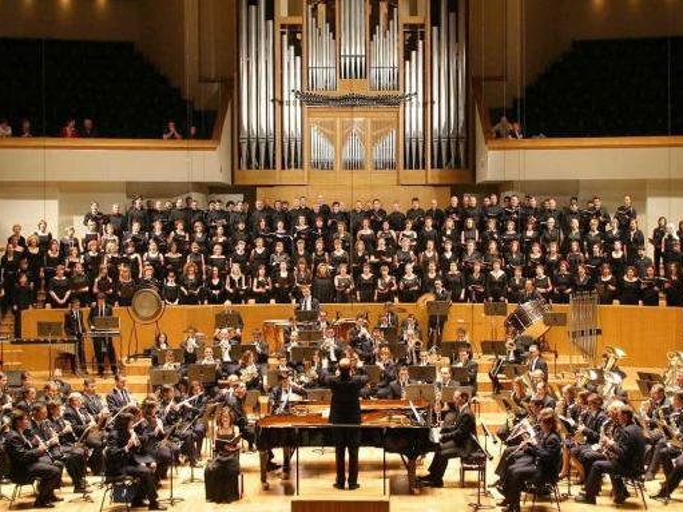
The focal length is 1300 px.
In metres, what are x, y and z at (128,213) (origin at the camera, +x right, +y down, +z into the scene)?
(-3.29, -0.66, 20.19)

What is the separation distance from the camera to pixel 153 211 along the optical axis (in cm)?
2030

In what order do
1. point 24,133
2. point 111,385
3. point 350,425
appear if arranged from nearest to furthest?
point 350,425
point 111,385
point 24,133

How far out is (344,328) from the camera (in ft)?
57.4

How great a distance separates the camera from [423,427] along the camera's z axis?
12.5 m

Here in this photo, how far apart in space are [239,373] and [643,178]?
9.40 m

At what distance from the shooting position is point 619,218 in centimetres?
1967

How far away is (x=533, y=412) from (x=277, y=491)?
2676 millimetres

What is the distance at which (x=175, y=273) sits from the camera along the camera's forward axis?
61.7ft

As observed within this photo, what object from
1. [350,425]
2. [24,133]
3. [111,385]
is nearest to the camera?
[350,425]

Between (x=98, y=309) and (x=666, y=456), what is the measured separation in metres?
8.15

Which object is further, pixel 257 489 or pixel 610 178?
pixel 610 178

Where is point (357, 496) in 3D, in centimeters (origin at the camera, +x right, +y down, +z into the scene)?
(14, 208, 1127)

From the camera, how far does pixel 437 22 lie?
2302cm

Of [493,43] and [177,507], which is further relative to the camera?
[493,43]

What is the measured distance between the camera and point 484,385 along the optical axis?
16.9 metres

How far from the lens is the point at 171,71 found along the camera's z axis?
24.2 meters

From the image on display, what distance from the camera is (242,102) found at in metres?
23.1

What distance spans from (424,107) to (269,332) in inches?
252

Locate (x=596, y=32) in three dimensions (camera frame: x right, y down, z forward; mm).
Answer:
(4811, -4207, 24442)

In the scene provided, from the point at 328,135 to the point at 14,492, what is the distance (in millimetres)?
11543

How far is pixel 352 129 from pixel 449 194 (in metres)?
2.11

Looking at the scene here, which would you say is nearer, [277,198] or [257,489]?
[257,489]
